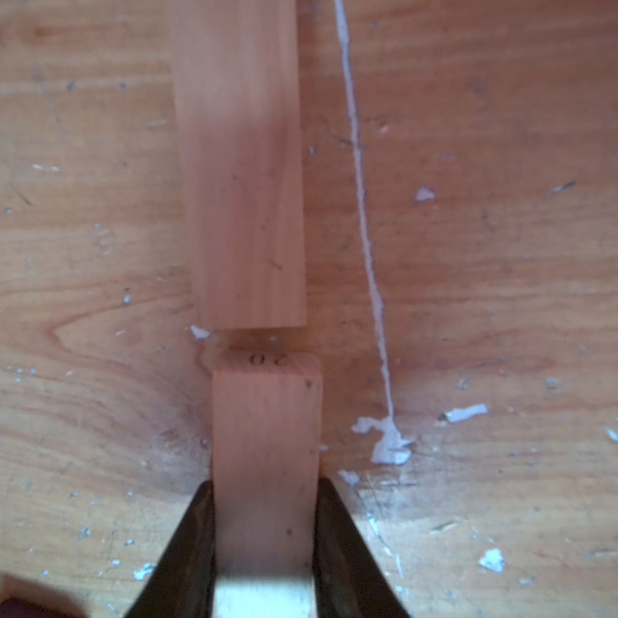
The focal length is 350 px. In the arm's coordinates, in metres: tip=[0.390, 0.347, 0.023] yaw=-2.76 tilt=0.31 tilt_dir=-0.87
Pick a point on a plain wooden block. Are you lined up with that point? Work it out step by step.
Plain wooden block: pixel (265, 428)
Going straight down, the gripper lands at: (269, 498)
Offset right in the image: about 0.000 m
Offset up in the image: about 0.026 m
Image right, in the arm's axes = (cos(yaw), sin(yaw)) = (cos(-2.76), sin(-2.76)) = (-0.928, -0.372)
Image up, in the arm's axes = (-sin(yaw), cos(yaw)) = (0.372, -0.928)
Move = offset right * image right + offset up * image up = 0.000 * (-0.928, -0.372) + 0.026 * (0.372, -0.928) = (0.010, -0.024) m
Target = tip + move = (0.390, 0.347) + (0.010, -0.024) = (0.400, 0.323) m
Distance to move = sqrt(0.010^2 + (-0.024)^2) = 0.026 m
Lined up (within 0.02 m)? 0.026 >= 0.02, so no
